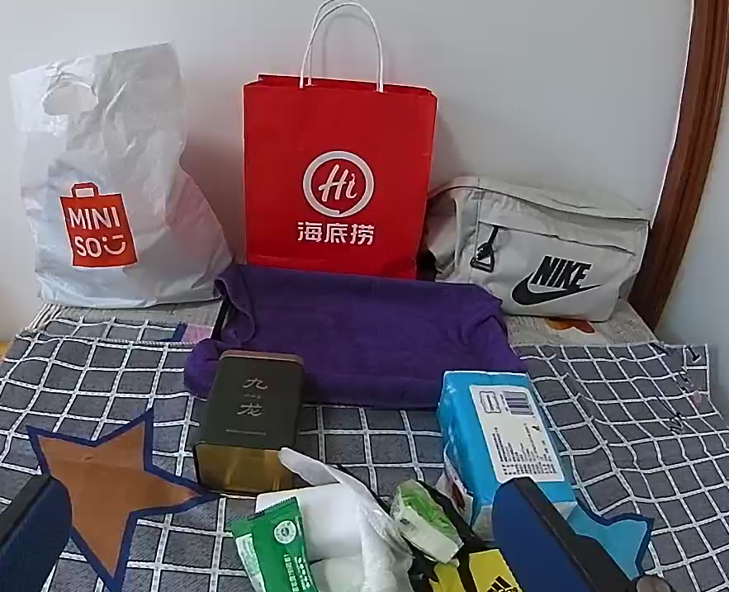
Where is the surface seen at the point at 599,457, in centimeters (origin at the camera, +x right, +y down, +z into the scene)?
(25.0, 15.9, 47.0)

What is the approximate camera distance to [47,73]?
422mm

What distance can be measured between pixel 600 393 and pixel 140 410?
53.2cm

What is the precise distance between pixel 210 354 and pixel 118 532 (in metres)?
0.201

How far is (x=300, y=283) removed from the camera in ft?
2.151

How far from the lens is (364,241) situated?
0.654 m

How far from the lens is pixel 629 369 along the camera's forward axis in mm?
633

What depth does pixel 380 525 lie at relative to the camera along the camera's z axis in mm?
315

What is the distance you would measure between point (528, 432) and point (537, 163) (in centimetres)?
48.7

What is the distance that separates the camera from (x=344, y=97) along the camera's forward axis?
1.835 feet

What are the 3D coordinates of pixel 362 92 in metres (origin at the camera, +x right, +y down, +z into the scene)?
(0.004, -0.236, 0.560)

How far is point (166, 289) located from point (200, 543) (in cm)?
33.6

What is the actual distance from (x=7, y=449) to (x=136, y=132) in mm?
346

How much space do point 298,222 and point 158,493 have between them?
0.375 meters

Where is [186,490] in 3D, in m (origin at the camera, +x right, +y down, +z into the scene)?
(-0.146, 0.163, 0.384)

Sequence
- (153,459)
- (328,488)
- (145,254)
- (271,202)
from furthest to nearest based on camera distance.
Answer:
(271,202)
(145,254)
(153,459)
(328,488)

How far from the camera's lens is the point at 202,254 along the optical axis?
0.599 metres

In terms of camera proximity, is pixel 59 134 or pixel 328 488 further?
pixel 59 134

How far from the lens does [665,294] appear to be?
0.846 meters

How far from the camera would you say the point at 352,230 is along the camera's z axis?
64.5 centimetres

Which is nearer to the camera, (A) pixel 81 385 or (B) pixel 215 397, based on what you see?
(B) pixel 215 397

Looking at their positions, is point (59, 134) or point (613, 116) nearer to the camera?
point (59, 134)

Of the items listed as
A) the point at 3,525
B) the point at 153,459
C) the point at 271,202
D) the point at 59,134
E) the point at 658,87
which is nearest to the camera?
the point at 3,525
